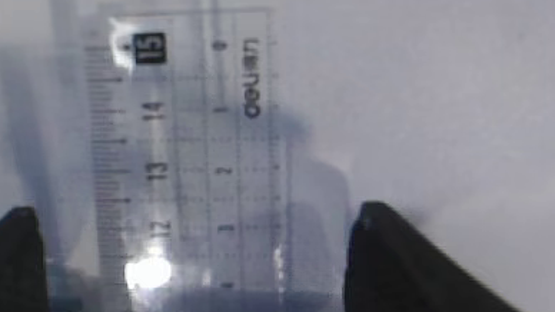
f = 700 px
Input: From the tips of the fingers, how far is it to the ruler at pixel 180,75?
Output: Roughly 2.8 centimetres
